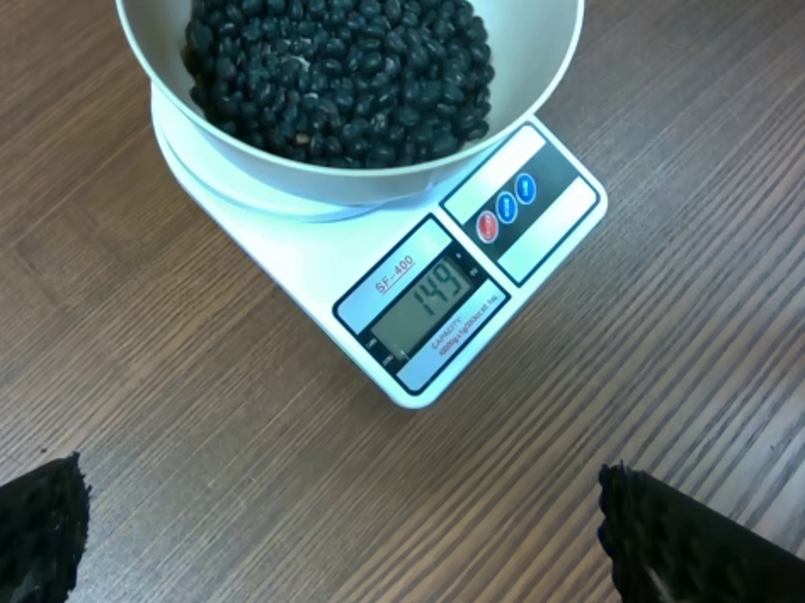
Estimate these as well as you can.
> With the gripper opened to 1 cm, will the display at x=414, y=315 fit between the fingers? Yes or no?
no
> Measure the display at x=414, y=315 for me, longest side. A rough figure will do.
5 cm
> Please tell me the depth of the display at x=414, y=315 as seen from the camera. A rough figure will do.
25 cm
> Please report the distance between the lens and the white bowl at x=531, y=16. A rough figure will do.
23 cm
